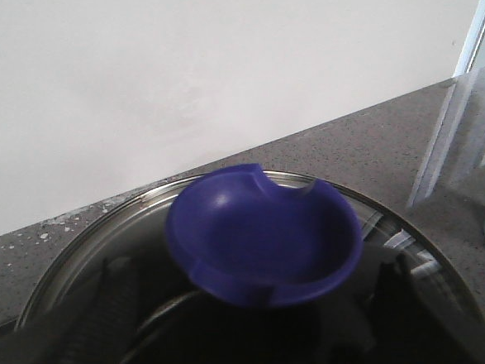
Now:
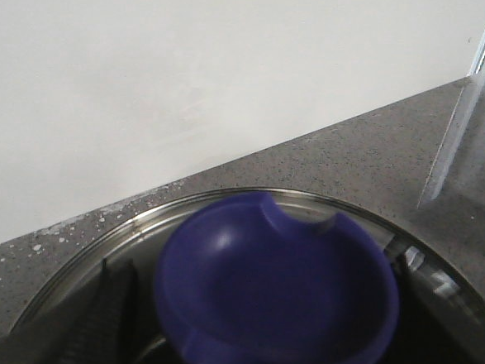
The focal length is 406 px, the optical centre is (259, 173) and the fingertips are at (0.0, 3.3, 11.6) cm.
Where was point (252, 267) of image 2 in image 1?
[244, 221]
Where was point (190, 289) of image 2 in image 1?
[193, 235]
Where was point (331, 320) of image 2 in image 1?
[308, 258]
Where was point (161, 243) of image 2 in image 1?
[166, 214]
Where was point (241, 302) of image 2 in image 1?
[235, 246]
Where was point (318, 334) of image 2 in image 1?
[297, 268]
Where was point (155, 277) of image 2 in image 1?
[166, 225]
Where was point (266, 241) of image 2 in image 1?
[256, 202]
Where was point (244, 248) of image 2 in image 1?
[238, 207]
